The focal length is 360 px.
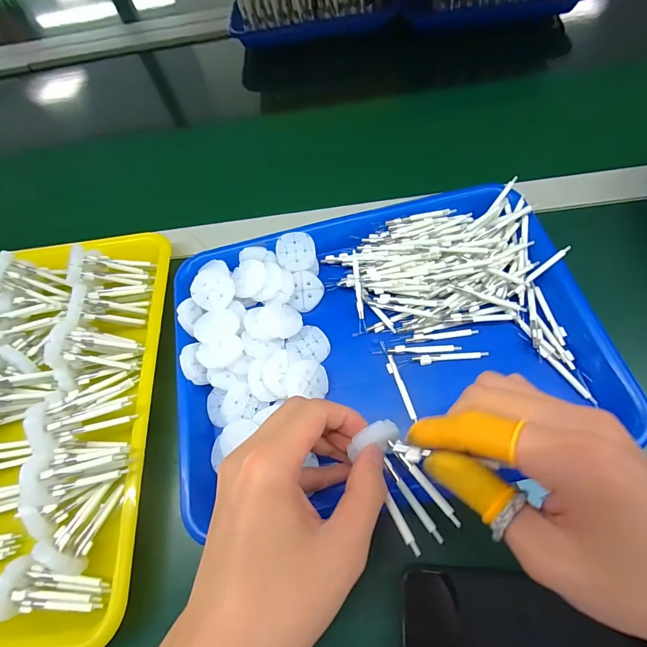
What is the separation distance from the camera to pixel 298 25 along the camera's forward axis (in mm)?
507

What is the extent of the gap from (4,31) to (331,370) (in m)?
1.756

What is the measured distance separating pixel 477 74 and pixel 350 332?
0.548m

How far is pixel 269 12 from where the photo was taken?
1.601ft

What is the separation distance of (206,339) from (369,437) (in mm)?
155

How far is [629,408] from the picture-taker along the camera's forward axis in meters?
0.255

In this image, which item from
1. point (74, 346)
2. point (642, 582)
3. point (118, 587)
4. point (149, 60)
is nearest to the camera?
point (642, 582)

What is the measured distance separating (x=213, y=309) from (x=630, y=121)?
69.29 inches

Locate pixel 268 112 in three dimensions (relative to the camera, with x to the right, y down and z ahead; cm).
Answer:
(-10.0, -38.2, 65.7)

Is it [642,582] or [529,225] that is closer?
[642,582]

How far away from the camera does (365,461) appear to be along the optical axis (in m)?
0.201

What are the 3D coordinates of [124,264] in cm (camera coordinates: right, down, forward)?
(-18.9, -5.6, 34.5)

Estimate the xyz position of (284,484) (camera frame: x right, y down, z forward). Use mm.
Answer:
(-18, 76, 172)

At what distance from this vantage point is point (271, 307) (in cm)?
30.7

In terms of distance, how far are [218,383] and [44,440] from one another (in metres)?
0.120

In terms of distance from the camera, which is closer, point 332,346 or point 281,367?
point 281,367

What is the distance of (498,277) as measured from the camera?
0.311m

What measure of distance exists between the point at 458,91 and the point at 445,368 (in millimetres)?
572

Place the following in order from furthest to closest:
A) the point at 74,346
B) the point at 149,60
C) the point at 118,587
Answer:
the point at 149,60 → the point at 74,346 → the point at 118,587

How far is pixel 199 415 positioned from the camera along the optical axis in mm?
285

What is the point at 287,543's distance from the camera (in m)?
0.165

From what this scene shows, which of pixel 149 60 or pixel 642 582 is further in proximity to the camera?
pixel 149 60

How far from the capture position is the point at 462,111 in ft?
2.200
